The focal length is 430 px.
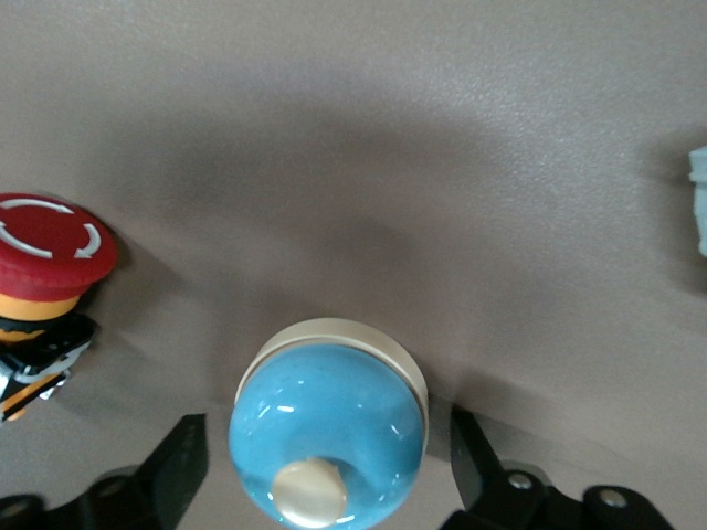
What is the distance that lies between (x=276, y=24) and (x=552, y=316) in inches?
4.60

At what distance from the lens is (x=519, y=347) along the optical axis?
0.13m

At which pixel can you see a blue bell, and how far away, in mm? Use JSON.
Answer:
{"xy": [328, 433], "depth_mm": 110}

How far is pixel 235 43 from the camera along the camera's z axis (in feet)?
0.40

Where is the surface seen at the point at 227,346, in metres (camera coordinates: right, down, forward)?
(-0.044, 0.027, 0.146)

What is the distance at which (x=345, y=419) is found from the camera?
0.11 m

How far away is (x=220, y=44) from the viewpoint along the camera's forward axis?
0.12m

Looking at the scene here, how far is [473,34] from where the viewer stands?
4.44 inches

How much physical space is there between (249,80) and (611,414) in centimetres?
15.2

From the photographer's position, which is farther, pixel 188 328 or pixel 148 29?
pixel 188 328

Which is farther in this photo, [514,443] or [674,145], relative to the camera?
[514,443]

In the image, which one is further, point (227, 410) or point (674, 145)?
point (227, 410)

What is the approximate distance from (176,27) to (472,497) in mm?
158

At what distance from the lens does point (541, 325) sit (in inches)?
5.15

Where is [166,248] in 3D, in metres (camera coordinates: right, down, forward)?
(-0.062, -0.006, 0.139)

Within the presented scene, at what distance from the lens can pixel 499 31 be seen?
112 mm

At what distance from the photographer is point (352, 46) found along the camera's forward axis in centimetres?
11.7

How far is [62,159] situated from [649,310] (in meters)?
0.19
